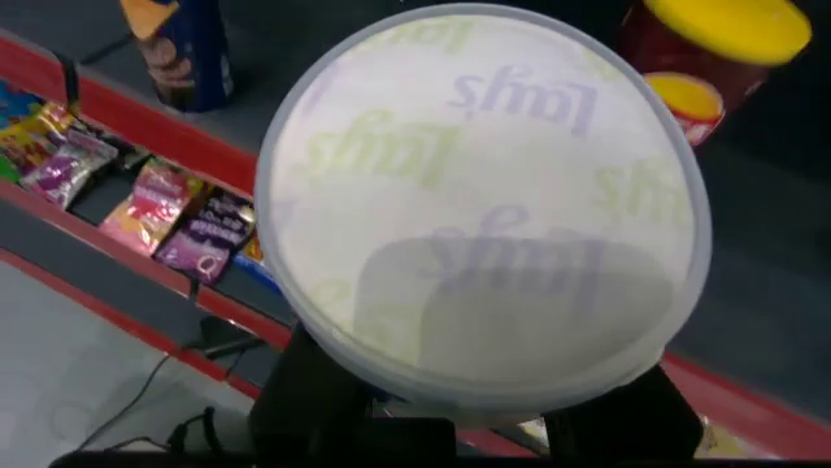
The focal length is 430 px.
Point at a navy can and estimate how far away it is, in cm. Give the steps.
Location: (177, 27)
Edges: (146, 59), (225, 41)
Size in pixels = sqrt((225 - 146)^2 + (59 - 41)^2) = 81 px
Actual size: about 5.8 cm
Depth = focal length * actual size / size in pixels = 430 * 5.8 / 81 = 30.8 cm
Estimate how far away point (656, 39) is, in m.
0.168
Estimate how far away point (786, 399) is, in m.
0.298
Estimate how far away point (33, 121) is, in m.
0.825
